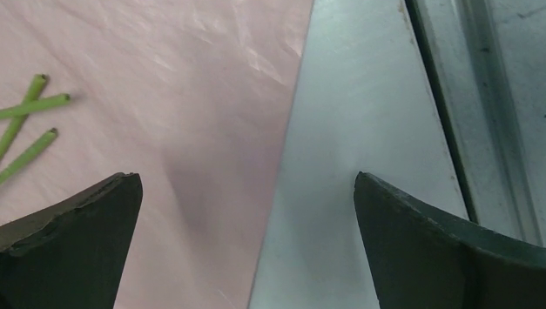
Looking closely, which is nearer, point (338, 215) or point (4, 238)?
point (4, 238)

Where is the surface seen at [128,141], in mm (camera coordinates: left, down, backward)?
(68, -6, -174)

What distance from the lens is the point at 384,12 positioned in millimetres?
127

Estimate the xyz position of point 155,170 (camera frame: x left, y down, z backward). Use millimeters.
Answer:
(56, 7, -177)

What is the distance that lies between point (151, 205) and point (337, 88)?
0.353 ft

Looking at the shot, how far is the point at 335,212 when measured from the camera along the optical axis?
16.3 centimetres

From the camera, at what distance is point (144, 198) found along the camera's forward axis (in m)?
0.185

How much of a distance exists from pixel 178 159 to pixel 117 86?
0.140 feet

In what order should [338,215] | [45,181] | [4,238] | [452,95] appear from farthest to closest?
1. [45,181]
2. [338,215]
3. [452,95]
4. [4,238]

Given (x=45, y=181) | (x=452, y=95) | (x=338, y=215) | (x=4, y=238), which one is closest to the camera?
(x=4, y=238)

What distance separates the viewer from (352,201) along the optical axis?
159mm

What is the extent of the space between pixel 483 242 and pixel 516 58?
0.237 feet

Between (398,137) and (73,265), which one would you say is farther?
(398,137)

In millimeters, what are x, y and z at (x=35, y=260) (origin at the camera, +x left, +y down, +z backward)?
(51, 23, -78)

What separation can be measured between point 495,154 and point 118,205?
134 mm

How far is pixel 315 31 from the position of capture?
0.443 ft

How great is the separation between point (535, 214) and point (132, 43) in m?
0.170

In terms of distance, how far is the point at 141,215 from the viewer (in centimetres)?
19.0

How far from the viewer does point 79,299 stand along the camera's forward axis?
99mm

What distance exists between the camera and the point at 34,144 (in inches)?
7.45

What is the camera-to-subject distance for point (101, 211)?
113 mm

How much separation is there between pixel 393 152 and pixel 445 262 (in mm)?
66
